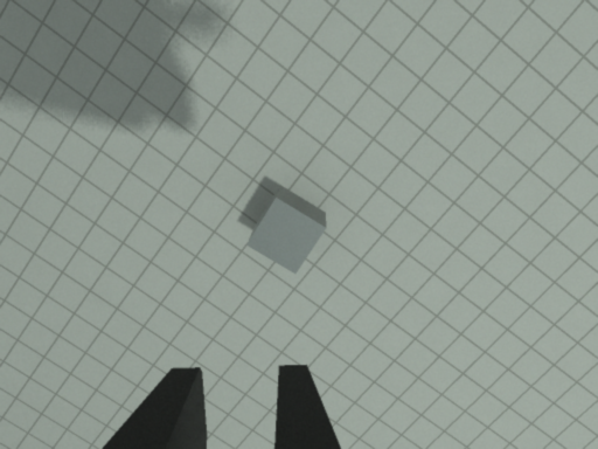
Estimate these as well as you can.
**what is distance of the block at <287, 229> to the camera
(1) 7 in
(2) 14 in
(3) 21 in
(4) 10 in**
(4)

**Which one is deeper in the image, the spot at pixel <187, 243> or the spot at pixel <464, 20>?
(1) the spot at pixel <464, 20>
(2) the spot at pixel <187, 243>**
(2)

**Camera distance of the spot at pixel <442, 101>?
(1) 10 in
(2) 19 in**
(1)

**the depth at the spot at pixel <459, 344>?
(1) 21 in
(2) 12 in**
(2)

